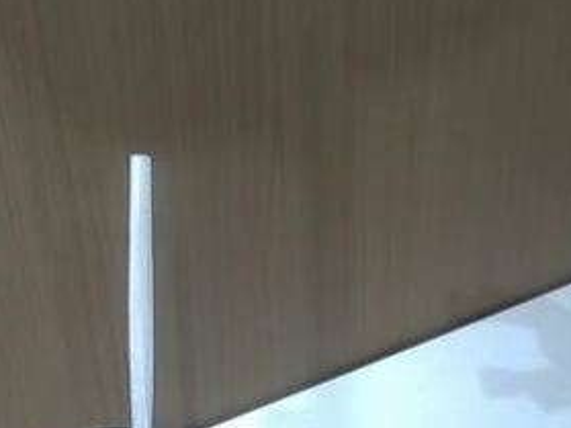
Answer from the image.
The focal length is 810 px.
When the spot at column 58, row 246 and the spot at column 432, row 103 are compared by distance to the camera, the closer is the spot at column 58, row 246.
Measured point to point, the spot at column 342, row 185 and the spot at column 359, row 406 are 13.5 centimeters apart.
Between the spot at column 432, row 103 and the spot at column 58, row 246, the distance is 24.0 centimeters.
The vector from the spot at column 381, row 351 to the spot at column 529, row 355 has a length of 10.0 centimeters.
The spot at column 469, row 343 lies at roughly 55.7 centimeters from the camera.
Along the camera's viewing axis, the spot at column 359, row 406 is 48.5 centimeters out.
